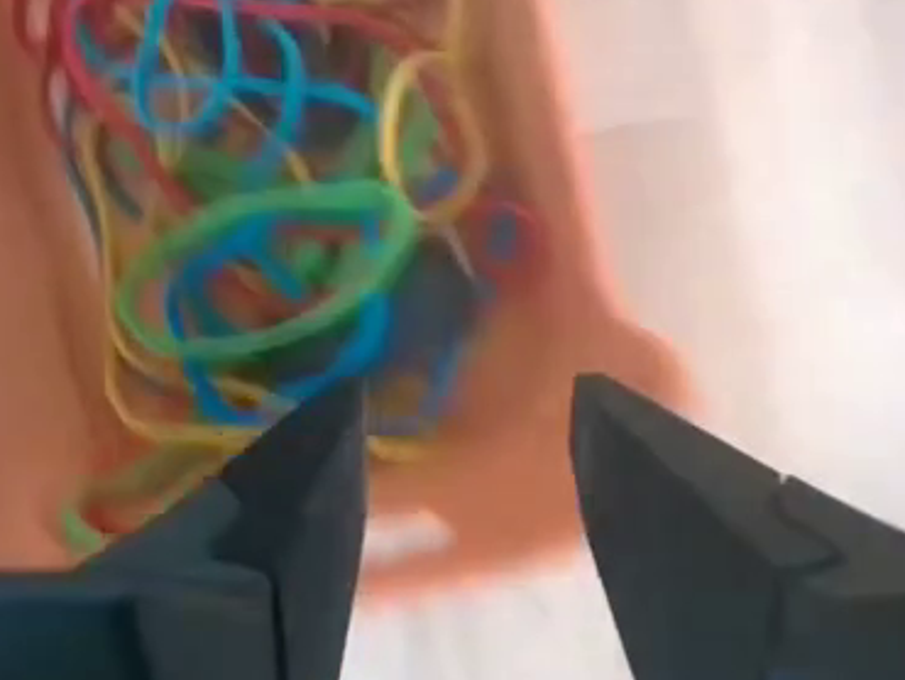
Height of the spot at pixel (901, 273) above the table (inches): 0.0
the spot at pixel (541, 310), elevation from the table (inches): 0.7
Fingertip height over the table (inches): 4.2
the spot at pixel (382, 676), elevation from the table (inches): 0.0
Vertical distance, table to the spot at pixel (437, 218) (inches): 0.8
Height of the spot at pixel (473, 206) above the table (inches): 0.6
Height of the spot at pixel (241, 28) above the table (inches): 0.8
